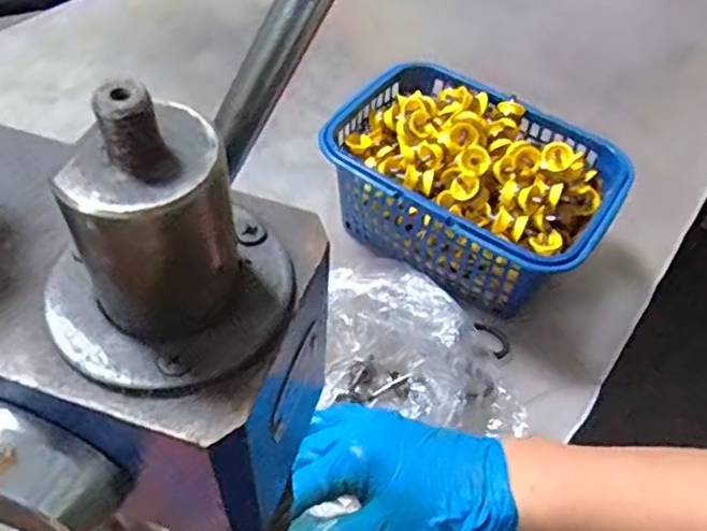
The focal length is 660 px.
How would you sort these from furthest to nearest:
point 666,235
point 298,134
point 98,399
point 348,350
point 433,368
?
point 666,235, point 298,134, point 348,350, point 433,368, point 98,399

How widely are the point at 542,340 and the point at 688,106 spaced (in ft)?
1.43

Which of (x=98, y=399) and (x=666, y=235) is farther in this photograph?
(x=666, y=235)

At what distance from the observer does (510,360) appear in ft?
1.83

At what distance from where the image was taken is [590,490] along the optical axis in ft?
1.08

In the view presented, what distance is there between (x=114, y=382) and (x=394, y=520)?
23.9 cm

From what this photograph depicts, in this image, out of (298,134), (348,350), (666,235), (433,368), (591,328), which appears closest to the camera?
(433,368)

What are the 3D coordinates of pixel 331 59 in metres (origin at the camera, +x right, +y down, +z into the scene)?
(-0.025, -0.238, 0.758)

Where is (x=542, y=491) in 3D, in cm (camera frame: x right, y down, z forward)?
(9.5, 11.4, 33.0)

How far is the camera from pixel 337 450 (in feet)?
1.12

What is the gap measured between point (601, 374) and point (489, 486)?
28.6 cm

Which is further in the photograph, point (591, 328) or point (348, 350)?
point (591, 328)

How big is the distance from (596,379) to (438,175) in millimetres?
225

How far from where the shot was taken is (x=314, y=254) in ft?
0.53

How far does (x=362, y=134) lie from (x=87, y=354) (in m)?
0.48

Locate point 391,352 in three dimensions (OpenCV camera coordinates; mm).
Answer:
(32, 72, 544)

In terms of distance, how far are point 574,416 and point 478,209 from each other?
18.8 cm

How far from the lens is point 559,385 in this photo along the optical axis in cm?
55.6

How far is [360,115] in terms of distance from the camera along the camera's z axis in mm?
608

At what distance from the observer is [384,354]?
54.6cm

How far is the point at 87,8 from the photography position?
0.87 metres

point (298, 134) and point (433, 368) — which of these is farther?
point (298, 134)

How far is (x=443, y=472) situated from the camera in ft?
1.11
